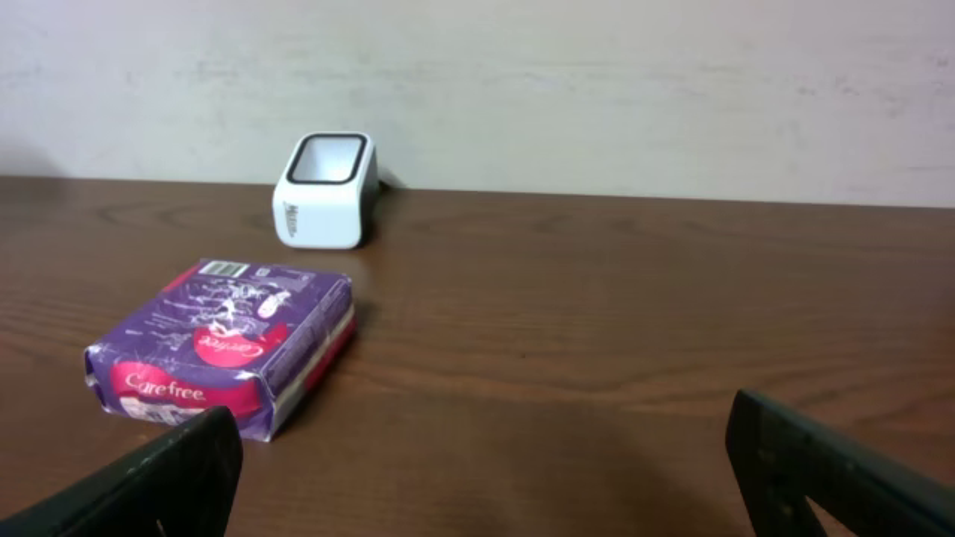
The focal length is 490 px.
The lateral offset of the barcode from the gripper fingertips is 180 mm left.
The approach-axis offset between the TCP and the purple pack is 164 mm.
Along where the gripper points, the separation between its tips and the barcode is 244 mm.
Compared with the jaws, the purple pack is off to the left.
